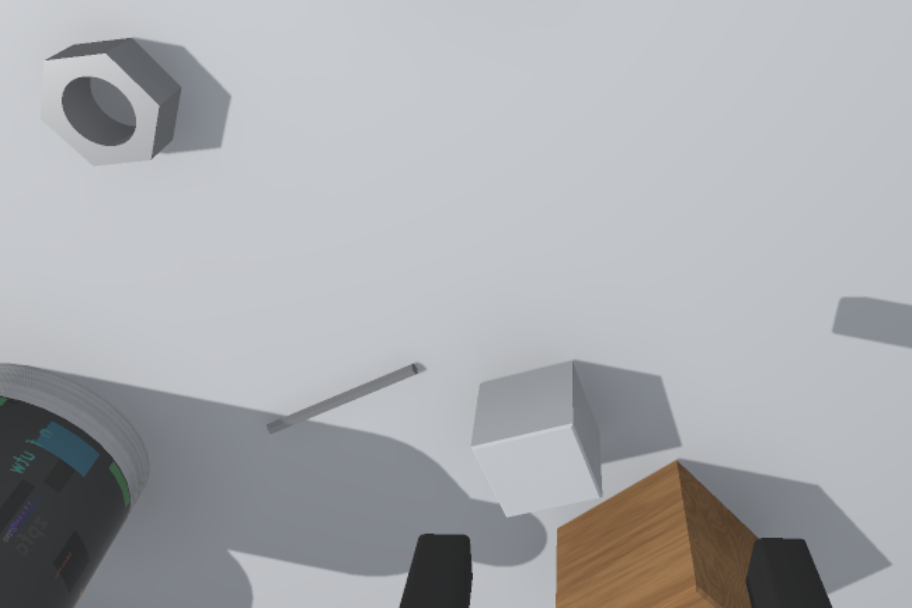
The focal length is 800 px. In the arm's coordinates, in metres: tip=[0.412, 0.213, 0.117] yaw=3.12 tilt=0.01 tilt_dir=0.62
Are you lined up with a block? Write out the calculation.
Block: at (538, 440)
Going straight down, the gripper lands at: (593, 251)
Gap right in the picture ≈ -0.015 m
Gap up in the picture ≈ -0.043 m
Picture right, in the arm's axes = (cos(yaw), sin(yaw)) = (cos(3.12), sin(3.12)) = (-1.000, 0.022)
Picture up, in the arm's axes = (-sin(yaw), cos(yaw)) = (-0.022, -1.000)
Move = gap right × picture right + gap up × picture up = -0.015 × (-1.000, 0.022) + (-0.043) × (-0.022, -1.000) = (0.016, 0.043) m
Target = tip + move = (0.412, 0.213) + (0.016, 0.043) = (0.428, 0.256) m
Length of the move = √(0.016² + 0.043²) = 0.046 m
Lined up (within 0.02 m)? 0.046 ≥ 0.02, so no
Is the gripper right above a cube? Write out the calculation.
Cube: at (657, 583)
Going straight down, the gripper lands at: (593, 251)
Gap right in the picture ≈ 0.021 m
Gap up in the picture ≈ -0.086 m
Picture right, in the arm's axes = (cos(yaw), sin(yaw)) = (cos(3.12), sin(3.12)) = (-1.000, 0.022)
Picture up, in the arm's axes = (-sin(yaw), cos(yaw)) = (-0.022, -1.000)
Move = gap right × picture right + gap up × picture up = 0.021 × (-1.000, 0.022) + (-0.086) × (-0.022, -1.000) = (-0.019, 0.086) m
Target = tip + move = (0.412, 0.213) + (-0.019, 0.086) = (0.393, 0.299) m
Length of the move = √((-0.019)² + 0.086²) = 0.088 m
Lined up (within 0.02 m)? 0.088 ≥ 0.02, so no
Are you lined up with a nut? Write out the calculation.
Nut: at (86, 115)
Going straight down, the gripper lands at: (593, 251)
Gap right in the picture ≈ -0.126 m
Gap up in the picture ≈ 0.040 m
Picture right, in the arm's axes = (cos(yaw), sin(yaw)) = (cos(3.12), sin(3.12)) = (-1.000, 0.022)
Picture up, in the arm's axes = (-sin(yaw), cos(yaw)) = (-0.022, -1.000)
Move = gap right × picture right + gap up × picture up = -0.126 × (-1.000, 0.022) + 0.040 × (-0.022, -1.000) = (0.125, -0.043) m
Target = tip + move = (0.412, 0.213) + (0.125, -0.043) = (0.537, 0.170) m
Length of the move = √(0.125² + (-0.043)²) = 0.132 m
Lined up (within 0.02 m)? 0.132 ≥ 0.02, so no
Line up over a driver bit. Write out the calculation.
Driver bit: at (343, 398)
Going straight down, the gripper lands at: (593, 251)
Gap right in the picture ≈ -0.077 m
Gap up in the picture ≈ -0.051 m
Picture right, in the arm's axes = (cos(yaw), sin(yaw)) = (cos(3.12), sin(3.12)) = (-1.000, 0.022)
Picture up, in the arm's axes = (-sin(yaw), cos(yaw)) = (-0.022, -1.000)
Move = gap right × picture right + gap up × picture up = -0.077 × (-1.000, 0.022) + (-0.051) × (-0.022, -1.000) = (0.078, 0.049) m
Target = tip + move = (0.412, 0.213) + (0.078, 0.049) = (0.490, 0.262) m
Length of the move = √(0.078² + 0.049²) = 0.092 m
Lined up before the move (within 0.02 m)? 0.092 ≥ 0.02, so no
